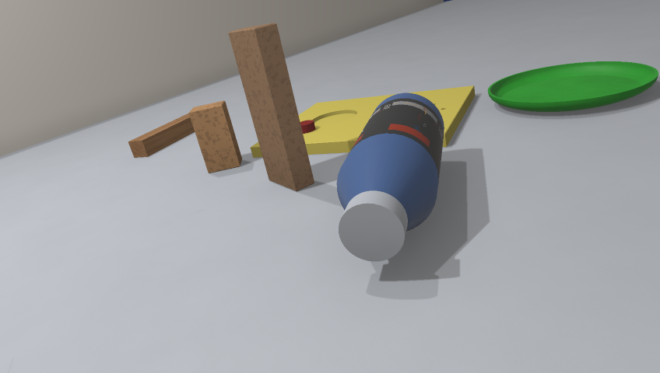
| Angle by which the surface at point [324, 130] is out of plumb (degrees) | 90 |
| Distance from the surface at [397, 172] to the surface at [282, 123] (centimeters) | 12.6 |
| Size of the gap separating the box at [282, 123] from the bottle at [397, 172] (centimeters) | 4.4 |
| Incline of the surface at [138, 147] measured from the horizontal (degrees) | 90 |
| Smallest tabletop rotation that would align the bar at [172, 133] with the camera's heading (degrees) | 28 |
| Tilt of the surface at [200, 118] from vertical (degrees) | 0 |
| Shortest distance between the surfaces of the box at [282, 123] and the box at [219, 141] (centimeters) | 6.2 |
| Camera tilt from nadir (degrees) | 68 |
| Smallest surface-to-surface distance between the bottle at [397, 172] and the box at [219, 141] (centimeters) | 13.8 |
